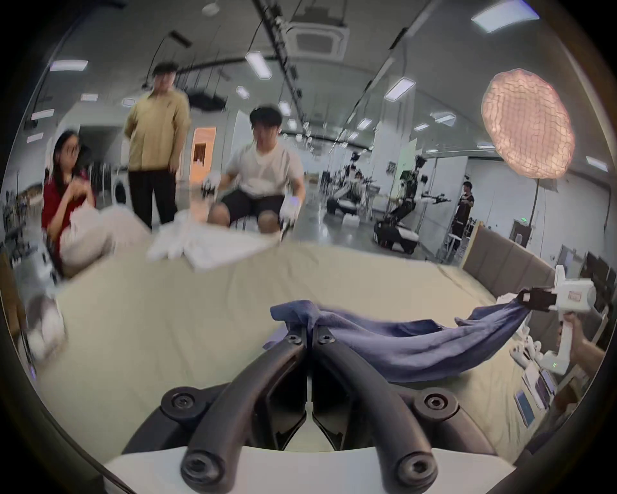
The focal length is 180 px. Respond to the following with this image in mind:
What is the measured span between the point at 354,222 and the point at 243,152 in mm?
2665

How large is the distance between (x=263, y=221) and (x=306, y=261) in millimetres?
478

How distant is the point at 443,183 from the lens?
2.437 meters

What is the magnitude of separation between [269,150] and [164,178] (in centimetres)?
92.6

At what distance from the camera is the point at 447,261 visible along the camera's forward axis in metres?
2.602

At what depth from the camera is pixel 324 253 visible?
0.869 metres

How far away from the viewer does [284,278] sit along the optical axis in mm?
612

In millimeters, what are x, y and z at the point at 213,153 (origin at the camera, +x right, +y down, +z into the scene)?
(-3510, -3485, 5570)

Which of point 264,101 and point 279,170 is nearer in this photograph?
point 279,170

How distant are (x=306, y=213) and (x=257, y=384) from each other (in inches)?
150.43

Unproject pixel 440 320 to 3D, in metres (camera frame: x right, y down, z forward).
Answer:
(0.472, 0.262, 0.507)

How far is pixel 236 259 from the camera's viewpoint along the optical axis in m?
0.659

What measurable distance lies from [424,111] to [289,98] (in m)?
5.017

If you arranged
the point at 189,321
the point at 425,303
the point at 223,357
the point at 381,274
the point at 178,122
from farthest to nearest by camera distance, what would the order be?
1. the point at 178,122
2. the point at 381,274
3. the point at 425,303
4. the point at 189,321
5. the point at 223,357

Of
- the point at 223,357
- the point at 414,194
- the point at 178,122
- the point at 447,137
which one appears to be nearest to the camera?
the point at 223,357

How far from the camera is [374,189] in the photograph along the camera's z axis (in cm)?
390.0

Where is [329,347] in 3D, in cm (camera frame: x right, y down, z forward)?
(1.0, 4.8, 7.9)

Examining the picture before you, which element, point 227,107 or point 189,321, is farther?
point 227,107

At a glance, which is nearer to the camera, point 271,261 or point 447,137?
point 271,261

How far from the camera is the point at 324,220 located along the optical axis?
3.529m

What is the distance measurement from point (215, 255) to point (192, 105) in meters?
7.137

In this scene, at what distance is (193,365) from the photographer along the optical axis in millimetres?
258

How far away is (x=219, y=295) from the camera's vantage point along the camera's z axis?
1.529ft
